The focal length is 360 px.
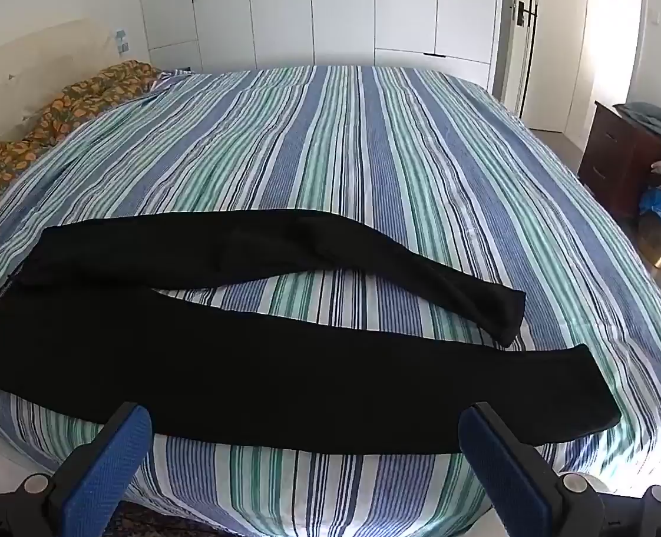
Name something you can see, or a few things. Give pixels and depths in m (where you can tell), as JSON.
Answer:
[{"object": "wooden nightstand", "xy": [615, 154]}, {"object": "striped bedspread", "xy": [416, 161], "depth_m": 0.754}]

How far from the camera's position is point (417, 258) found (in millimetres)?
478

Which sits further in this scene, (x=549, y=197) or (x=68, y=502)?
(x=549, y=197)

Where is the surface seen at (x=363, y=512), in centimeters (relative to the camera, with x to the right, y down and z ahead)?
(3.7, 23.5, 29.1)

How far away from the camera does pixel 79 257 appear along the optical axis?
0.496 meters

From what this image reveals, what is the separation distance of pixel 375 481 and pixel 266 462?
0.339 ft

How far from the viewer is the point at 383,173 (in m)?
0.708

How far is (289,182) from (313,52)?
1.893 meters

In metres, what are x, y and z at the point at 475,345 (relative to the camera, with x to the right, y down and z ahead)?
(0.173, 0.088, 0.395)

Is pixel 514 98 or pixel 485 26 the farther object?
pixel 514 98

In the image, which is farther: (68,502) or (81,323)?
(81,323)

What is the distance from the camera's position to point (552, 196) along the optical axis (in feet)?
2.226

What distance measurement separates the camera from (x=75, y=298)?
445 mm

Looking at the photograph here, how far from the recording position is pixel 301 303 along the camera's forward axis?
0.462 metres

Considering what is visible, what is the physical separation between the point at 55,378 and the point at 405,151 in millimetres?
801

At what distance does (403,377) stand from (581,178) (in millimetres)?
2112

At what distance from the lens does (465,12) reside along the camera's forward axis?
1.803 m

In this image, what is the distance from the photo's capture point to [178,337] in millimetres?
397
